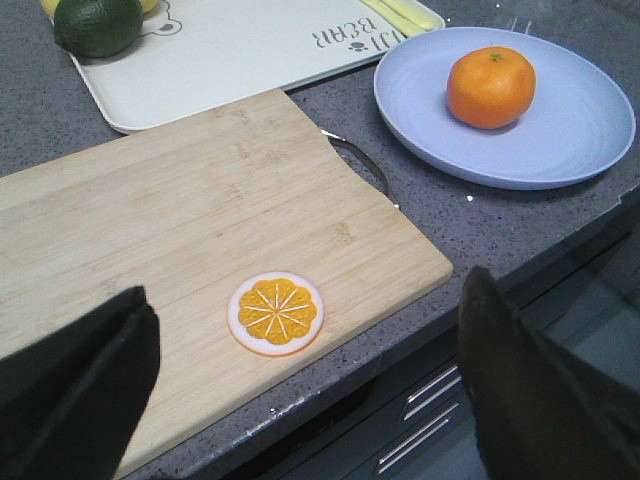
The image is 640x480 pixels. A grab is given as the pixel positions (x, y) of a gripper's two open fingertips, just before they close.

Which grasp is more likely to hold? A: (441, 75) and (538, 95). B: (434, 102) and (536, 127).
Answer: A

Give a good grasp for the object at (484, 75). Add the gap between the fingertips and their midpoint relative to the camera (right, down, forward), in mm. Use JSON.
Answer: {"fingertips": [[438, 79], [540, 107]], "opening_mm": 90, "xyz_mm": [147, -109, 433]}

